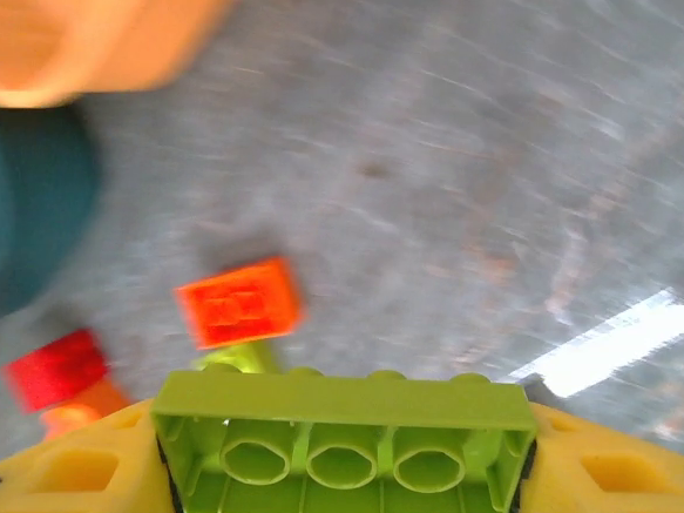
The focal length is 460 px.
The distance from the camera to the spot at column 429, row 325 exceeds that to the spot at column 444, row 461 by 12 centimetres.
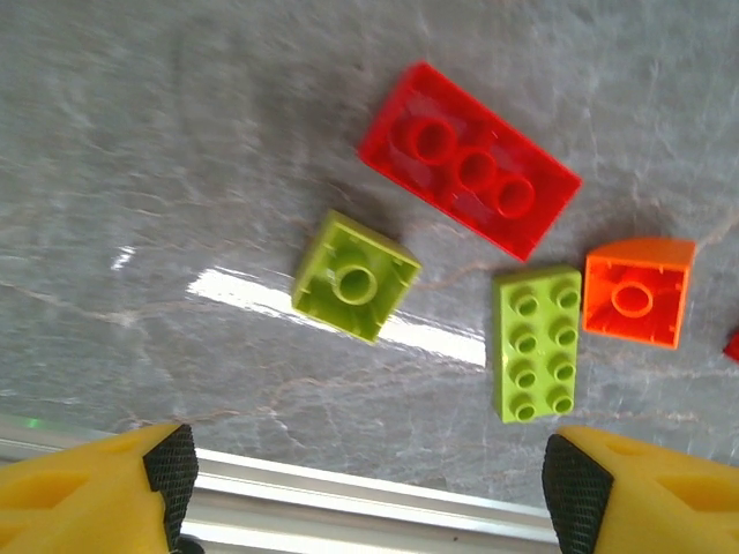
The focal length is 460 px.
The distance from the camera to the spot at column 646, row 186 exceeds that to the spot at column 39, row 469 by 10 centimetres.
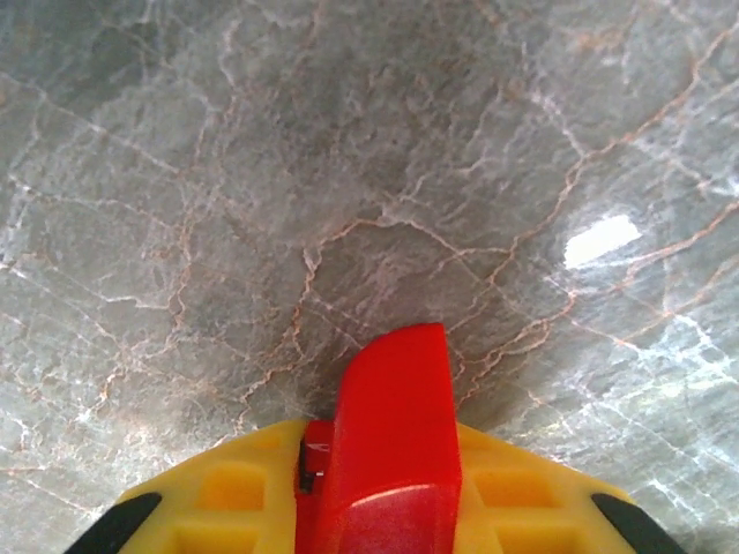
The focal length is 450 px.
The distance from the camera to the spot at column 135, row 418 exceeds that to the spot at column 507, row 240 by 3 centimetres.
